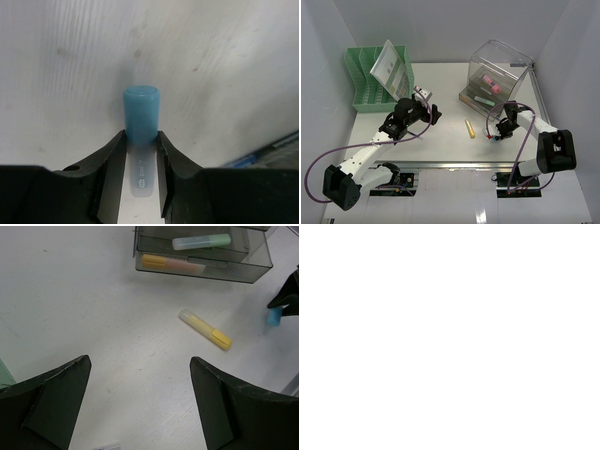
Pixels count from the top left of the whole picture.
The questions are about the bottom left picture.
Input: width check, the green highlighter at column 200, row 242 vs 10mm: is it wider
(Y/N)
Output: Y
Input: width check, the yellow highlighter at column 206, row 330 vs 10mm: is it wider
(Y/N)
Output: Y
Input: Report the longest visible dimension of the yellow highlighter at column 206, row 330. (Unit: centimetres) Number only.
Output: 12.0
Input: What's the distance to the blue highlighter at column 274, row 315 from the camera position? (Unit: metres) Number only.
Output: 0.369
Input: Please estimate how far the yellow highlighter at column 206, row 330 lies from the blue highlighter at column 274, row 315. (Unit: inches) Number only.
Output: 5.6
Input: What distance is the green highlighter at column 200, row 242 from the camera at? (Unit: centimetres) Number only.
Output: 35.6
